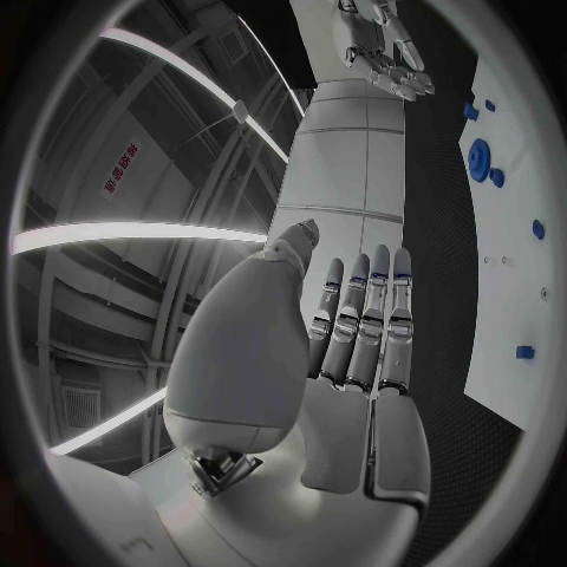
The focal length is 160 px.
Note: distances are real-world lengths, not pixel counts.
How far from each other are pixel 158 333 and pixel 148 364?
0.391 m

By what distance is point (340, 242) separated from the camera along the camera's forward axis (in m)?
1.223

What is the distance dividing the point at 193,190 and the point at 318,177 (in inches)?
73.49

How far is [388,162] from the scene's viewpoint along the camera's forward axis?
116.4 centimetres

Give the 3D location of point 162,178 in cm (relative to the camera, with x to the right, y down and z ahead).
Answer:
(-161.6, -111.8, 153.5)

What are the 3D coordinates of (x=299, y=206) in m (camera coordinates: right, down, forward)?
(0.132, -0.613, 1.458)

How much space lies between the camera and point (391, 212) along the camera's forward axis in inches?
43.09

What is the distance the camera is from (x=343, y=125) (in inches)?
57.35

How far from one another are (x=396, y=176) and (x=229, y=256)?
2.738 metres

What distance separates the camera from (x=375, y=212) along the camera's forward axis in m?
1.154

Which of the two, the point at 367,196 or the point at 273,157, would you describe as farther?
the point at 273,157

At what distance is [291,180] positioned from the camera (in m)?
1.569

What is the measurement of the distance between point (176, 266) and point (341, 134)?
7.728ft

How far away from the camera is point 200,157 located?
214.4cm

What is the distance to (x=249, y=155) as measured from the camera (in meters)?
2.440

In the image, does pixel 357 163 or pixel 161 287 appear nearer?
pixel 357 163

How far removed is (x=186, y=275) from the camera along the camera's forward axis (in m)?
1.962

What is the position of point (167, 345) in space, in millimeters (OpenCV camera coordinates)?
(-1606, 652, 1742)

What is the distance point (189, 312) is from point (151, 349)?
78.0 cm

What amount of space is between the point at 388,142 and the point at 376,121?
35.6 cm

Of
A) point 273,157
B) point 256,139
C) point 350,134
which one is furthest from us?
point 273,157

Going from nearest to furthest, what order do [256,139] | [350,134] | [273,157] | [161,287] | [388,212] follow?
[388,212]
[350,134]
[161,287]
[256,139]
[273,157]

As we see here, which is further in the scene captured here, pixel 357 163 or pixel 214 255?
pixel 214 255
